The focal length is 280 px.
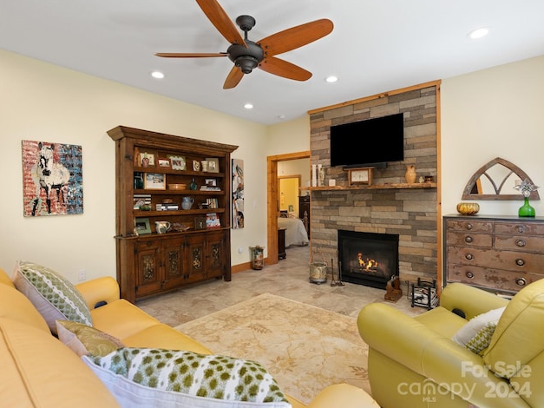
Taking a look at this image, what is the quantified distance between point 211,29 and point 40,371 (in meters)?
2.67

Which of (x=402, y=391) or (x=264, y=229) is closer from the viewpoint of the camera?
(x=402, y=391)

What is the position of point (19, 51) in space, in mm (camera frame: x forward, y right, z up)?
(2873, -2597, 1566)

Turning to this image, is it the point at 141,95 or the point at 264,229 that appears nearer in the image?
the point at 141,95

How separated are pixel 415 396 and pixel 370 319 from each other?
1.30ft

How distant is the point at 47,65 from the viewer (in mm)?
3105

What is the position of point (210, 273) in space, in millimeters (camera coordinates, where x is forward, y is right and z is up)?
(4372, -968, -1083)

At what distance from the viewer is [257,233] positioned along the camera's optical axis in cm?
561

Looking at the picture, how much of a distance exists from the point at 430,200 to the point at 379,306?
2.65 meters

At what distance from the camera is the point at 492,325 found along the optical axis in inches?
49.1

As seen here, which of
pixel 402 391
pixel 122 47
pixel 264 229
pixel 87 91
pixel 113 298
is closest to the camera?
pixel 402 391

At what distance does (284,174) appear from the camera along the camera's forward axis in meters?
10.4

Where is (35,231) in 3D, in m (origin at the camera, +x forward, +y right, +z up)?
(3.05, -2.59, -0.30)

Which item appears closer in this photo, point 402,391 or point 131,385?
point 131,385

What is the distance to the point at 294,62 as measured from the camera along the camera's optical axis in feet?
10.0

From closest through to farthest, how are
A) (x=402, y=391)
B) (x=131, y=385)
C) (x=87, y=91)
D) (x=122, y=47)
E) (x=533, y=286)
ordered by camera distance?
(x=131, y=385)
(x=533, y=286)
(x=402, y=391)
(x=122, y=47)
(x=87, y=91)

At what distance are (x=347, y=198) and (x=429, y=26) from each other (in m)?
2.55

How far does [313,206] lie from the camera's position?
4.92m

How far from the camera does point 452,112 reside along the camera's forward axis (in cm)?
351

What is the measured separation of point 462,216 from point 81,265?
4.42m

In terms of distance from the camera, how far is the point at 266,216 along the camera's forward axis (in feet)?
19.0

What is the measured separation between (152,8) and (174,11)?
17 centimetres

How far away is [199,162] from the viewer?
4552 mm
